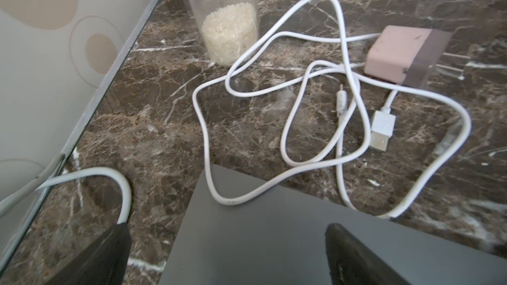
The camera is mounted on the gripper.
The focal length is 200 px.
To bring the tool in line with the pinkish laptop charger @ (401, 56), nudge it right.
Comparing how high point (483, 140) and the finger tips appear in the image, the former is higher.
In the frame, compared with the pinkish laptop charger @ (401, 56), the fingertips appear lower.
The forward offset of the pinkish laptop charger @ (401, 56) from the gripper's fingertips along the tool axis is 10.3 cm.
